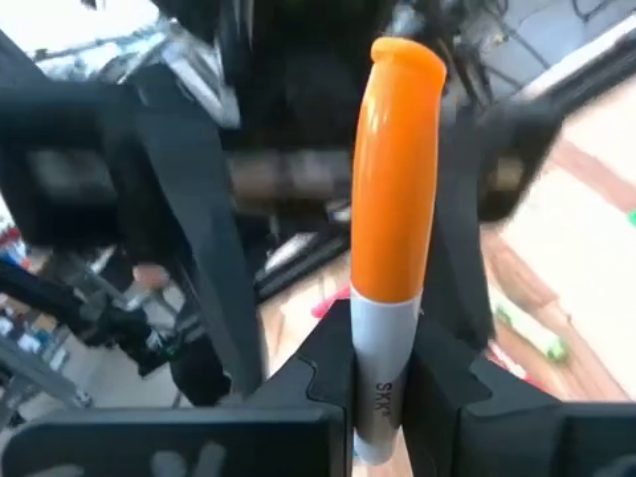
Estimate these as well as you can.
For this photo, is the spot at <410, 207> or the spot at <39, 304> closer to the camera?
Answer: the spot at <410, 207>
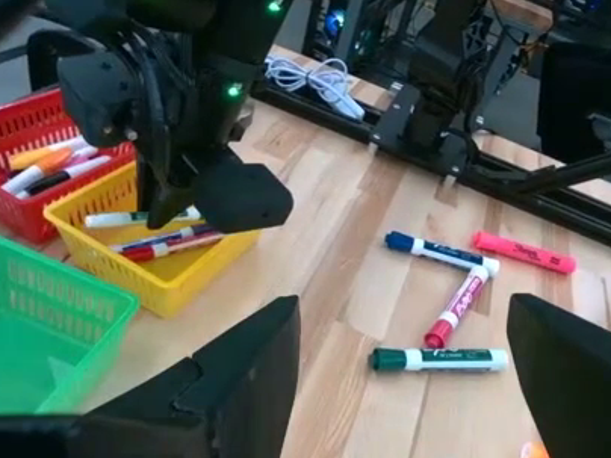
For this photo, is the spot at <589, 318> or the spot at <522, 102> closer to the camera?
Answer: the spot at <589, 318>
